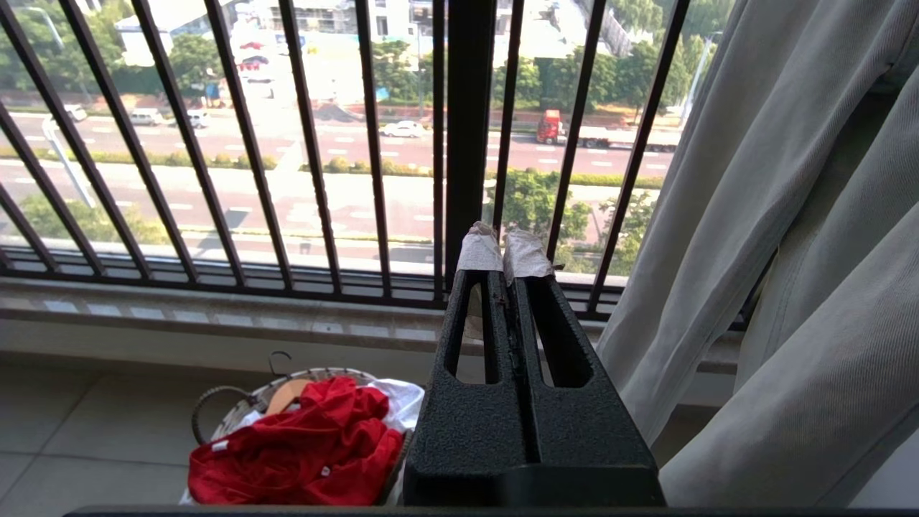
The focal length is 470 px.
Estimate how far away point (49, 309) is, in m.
1.258
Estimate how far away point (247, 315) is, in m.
1.229
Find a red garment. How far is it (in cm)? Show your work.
Position in the image: (333, 435)
Opposite edges: (220, 439), (401, 441)
Apparent span = √((401 - 220)² + (441 - 439)²) = 181 px
Actual span ≈ 27.6 cm
Depth = focal length × actual span / apparent span = 470 × 27.6 / 181 = 71.7 cm
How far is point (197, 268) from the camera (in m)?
1.264
